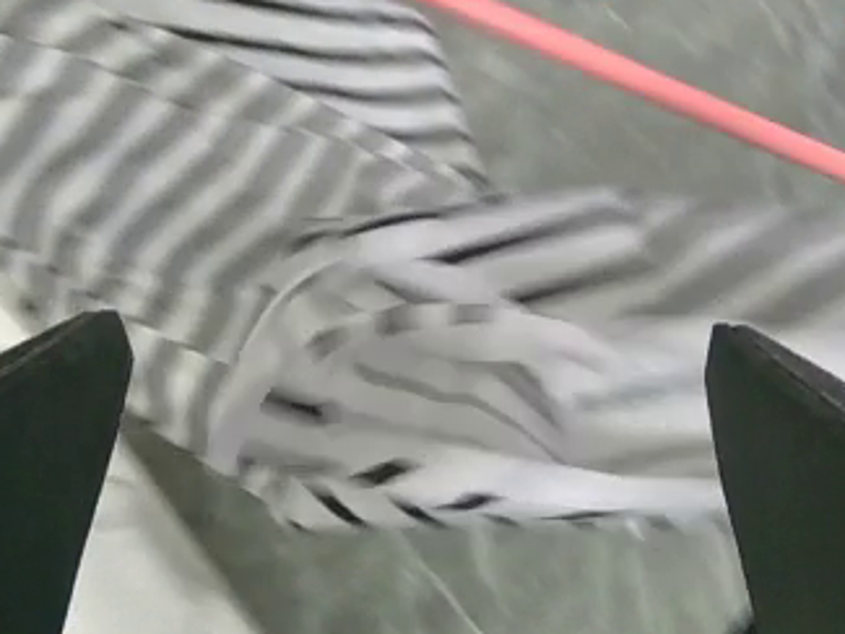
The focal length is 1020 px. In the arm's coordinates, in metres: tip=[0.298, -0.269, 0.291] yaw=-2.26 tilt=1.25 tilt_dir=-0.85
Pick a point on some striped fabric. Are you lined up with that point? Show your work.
Striped fabric: at (217, 149)
Going straight down, the gripper lands at: (113, 476)
Offset right in the picture ≈ 0.016 m
Offset up in the picture ≈ 0.118 m
Picture right, in the arm's axes = (cos(yaw), sin(yaw)) = (cos(-2.26), sin(-2.26)) = (-0.636, -0.772)
Picture up, in the arm's axes = (-sin(yaw), cos(yaw)) = (0.772, -0.636)
Move = offset right × picture right + offset up × picture up = 0.016 × (-0.636, -0.772) + 0.118 × (0.772, -0.636) = (0.081, -0.087) m
New position = tip + move = (0.298, -0.269) + (0.081, -0.087) = (0.379, -0.356) m
Distance to move = √(0.081² + (-0.087)²) = 0.119 m
Lined up (within 0.02 m)? 0.119 ≥ 0.02, so no
